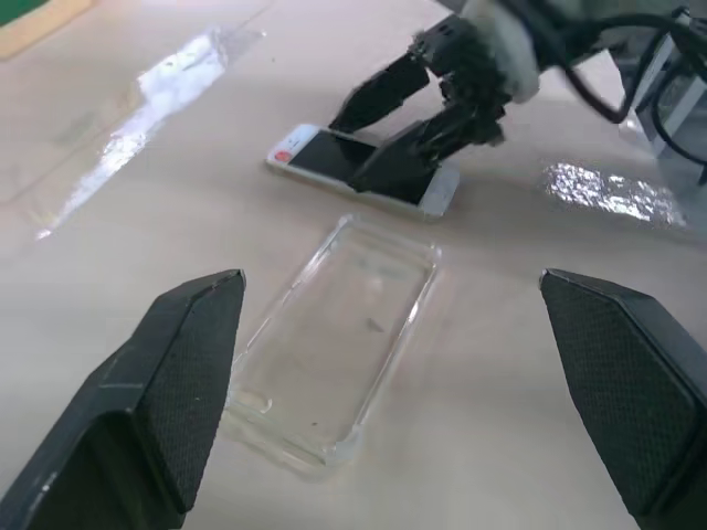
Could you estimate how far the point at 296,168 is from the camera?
0.874 feet

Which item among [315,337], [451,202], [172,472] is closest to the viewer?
[172,472]

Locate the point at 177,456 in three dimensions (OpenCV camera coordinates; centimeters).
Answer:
(-2.7, 2.9, 6.5)

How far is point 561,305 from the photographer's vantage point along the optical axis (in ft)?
0.30

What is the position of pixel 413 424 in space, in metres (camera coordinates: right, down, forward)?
(0.022, 0.059, 0.162)

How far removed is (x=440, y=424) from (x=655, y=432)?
0.10 meters

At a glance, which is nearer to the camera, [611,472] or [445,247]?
[611,472]

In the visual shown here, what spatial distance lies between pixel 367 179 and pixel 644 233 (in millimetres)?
166

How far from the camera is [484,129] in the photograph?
0.23m

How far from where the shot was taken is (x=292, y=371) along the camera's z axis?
17.4 centimetres

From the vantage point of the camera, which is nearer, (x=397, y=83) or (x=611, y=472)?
(x=611, y=472)

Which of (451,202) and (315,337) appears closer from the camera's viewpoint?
(315,337)

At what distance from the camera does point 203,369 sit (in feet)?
0.25

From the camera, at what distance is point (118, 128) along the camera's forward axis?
288 mm

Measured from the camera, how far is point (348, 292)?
0.680ft

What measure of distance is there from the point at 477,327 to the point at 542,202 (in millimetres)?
113

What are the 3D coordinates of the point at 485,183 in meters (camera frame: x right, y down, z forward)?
(0.083, -0.052, 0.274)

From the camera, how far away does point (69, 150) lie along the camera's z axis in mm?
268

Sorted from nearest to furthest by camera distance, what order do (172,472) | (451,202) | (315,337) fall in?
1. (172,472)
2. (315,337)
3. (451,202)

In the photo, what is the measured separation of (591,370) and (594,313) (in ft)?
0.04

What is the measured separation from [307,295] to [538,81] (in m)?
0.16

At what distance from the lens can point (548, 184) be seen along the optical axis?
0.28 meters
